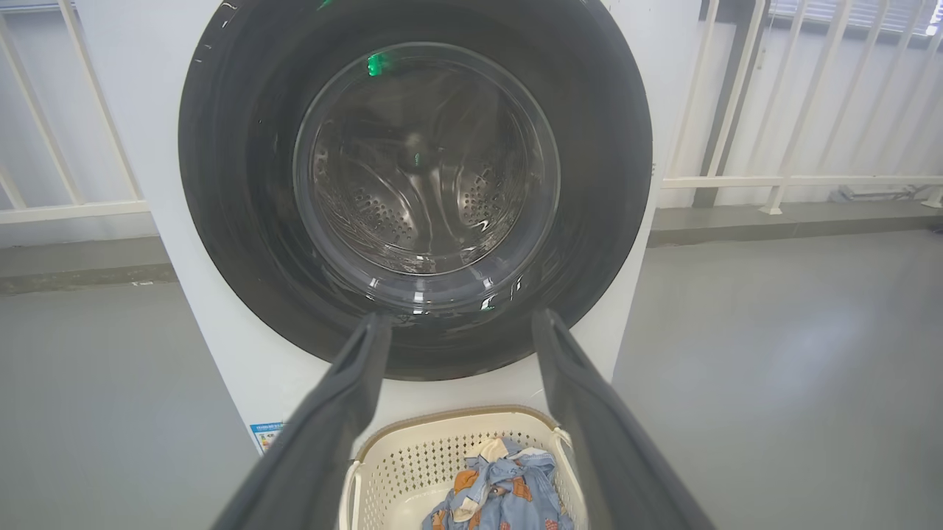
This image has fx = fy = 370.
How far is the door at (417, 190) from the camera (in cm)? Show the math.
Physical size: about 46.7 cm
Edge pixels: (184, 190), (648, 190)
Size in the image = 648 - 184 = 464 px
Depth = focal length * physical size / size in the image = 370 * 46.7 / 464 = 37.2 cm
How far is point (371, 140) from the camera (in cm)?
41.2
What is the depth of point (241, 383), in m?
0.47
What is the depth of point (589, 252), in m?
0.44
